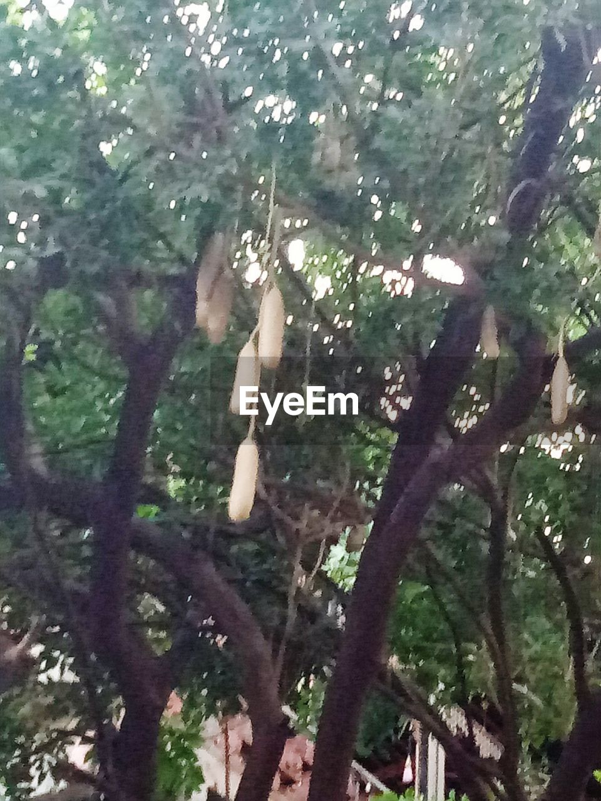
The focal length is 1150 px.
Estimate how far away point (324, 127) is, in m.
4.27
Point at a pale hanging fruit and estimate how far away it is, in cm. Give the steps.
Location: (209, 276)
Endpoints: (198, 326), (219, 232)
Apparent size = sqrt((219 - 198)^2 + (326 - 232)^2) = 96 px
Real size: about 38.0 cm
Distance = focal length * real size / apparent size = 1150 * 38.0 / 96 = 455.2 cm
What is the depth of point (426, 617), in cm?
495.8
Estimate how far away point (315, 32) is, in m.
4.14
